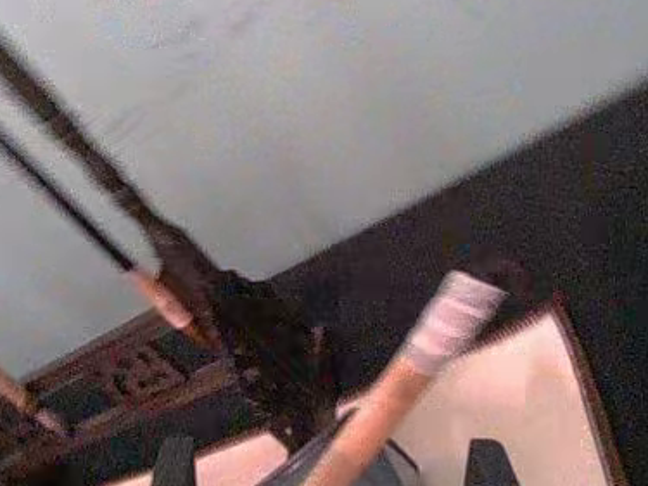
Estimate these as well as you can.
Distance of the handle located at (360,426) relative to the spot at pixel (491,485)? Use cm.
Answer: 7.7
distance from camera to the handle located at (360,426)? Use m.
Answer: 0.219
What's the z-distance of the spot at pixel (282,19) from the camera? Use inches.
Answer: 16.1
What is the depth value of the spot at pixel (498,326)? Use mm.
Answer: 343
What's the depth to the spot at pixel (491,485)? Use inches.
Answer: 5.8
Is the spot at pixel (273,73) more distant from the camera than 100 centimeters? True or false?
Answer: false
